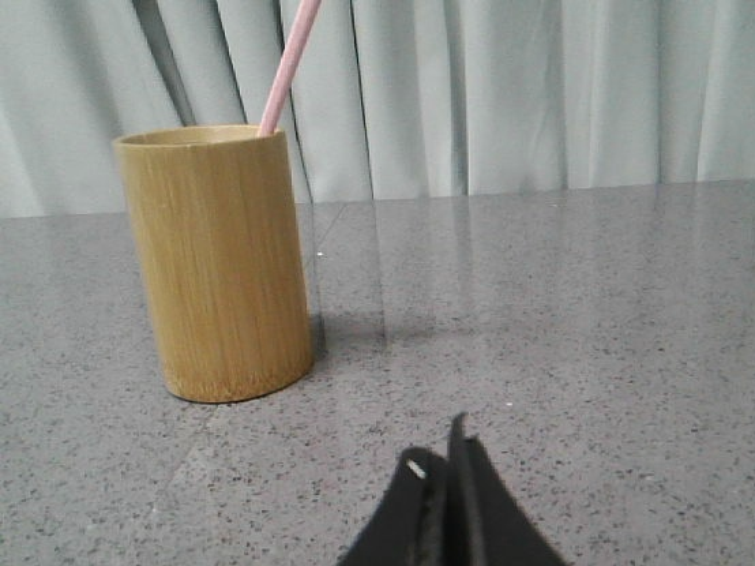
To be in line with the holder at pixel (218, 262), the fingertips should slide 105 mm to the left.
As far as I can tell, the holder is 319 mm from the camera.
